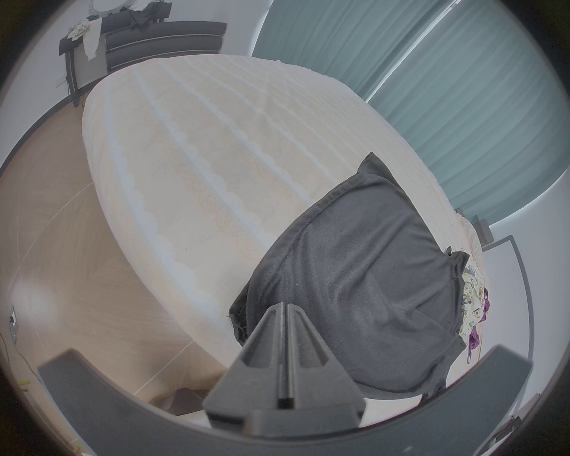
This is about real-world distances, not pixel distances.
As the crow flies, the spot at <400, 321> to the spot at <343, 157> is 29.4 centimetres.
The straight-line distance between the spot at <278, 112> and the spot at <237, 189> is 21.2 centimetres.
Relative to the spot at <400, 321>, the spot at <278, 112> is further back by 9.6 centimetres.
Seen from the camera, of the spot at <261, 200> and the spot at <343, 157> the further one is the spot at <343, 157>.
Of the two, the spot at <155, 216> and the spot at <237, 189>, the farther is the spot at <237, 189>.
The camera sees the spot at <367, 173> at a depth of 26.4 centimetres.
